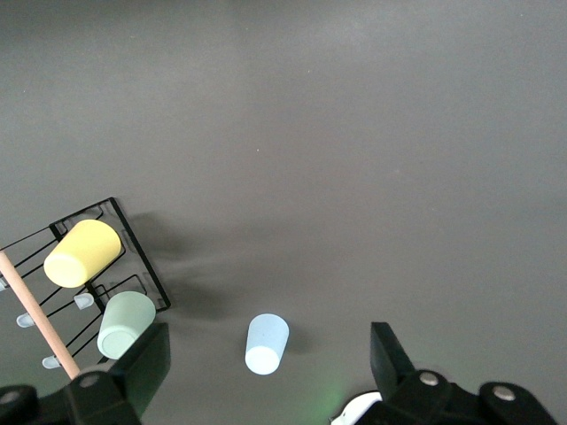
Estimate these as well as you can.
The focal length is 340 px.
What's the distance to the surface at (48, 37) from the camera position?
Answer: 51.6 cm
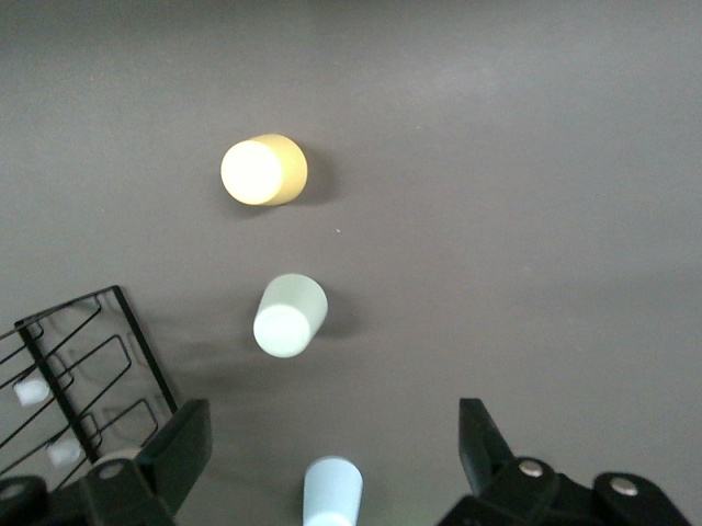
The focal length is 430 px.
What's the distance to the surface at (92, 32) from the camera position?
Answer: 42.9 cm
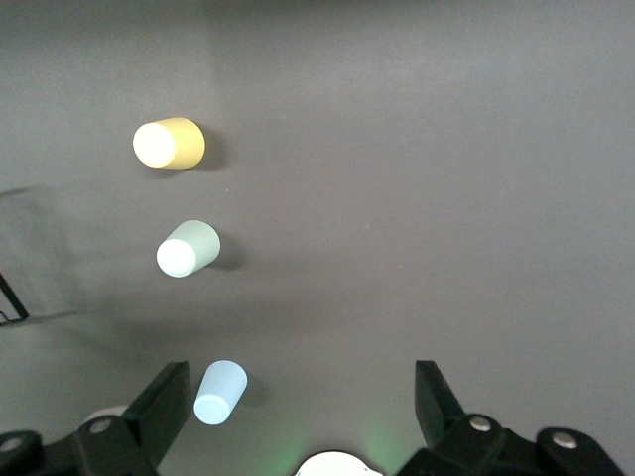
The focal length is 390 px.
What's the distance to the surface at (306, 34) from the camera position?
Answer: 53.0 cm
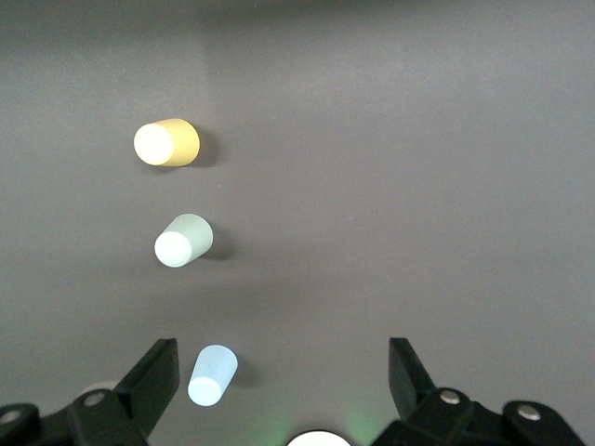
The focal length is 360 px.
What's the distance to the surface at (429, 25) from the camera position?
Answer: 52.5 cm
